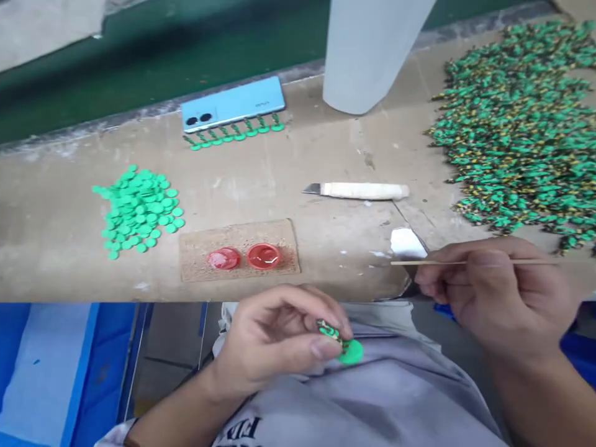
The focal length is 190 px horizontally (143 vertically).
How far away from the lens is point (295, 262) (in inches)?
9.26

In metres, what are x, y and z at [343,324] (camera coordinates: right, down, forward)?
(0.027, 0.083, 0.128)

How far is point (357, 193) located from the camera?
246mm

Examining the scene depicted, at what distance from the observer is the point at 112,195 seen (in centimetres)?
25.8

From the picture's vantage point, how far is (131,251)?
9.83 inches

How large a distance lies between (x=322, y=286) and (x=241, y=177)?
0.21m

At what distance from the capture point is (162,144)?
0.28m

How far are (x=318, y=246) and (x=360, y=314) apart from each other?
0.21 meters

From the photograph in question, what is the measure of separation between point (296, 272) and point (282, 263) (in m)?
0.02

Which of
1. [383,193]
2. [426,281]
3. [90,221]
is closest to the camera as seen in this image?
[426,281]

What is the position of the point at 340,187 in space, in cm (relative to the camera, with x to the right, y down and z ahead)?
(4.8, -5.7, 24.8)

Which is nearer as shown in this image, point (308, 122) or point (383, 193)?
point (383, 193)

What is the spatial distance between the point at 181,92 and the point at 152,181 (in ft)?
0.73

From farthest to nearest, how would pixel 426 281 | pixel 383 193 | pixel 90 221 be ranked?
1. pixel 90 221
2. pixel 383 193
3. pixel 426 281

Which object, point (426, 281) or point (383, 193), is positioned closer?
point (426, 281)

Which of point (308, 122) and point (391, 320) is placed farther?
point (391, 320)

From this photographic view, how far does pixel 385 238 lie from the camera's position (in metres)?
0.24

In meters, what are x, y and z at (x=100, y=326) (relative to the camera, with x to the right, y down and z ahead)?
(-0.436, 0.306, 0.347)

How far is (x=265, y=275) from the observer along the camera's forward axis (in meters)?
0.23

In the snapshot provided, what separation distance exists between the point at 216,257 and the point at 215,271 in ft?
0.15

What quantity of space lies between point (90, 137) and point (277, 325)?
518mm

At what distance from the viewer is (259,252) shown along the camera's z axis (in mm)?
237

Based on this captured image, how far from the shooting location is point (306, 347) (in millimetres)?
115
